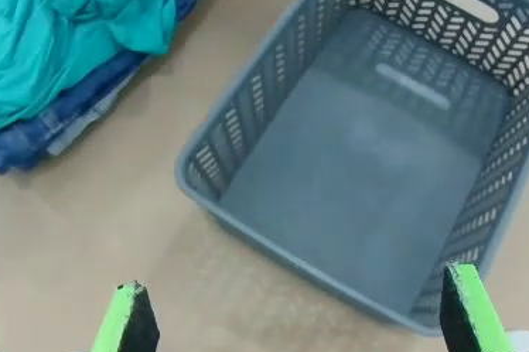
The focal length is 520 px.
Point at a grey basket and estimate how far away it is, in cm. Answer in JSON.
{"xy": [367, 154], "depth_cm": 48.9}
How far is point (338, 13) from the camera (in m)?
0.514
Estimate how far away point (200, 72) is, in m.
0.511
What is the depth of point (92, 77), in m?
0.434
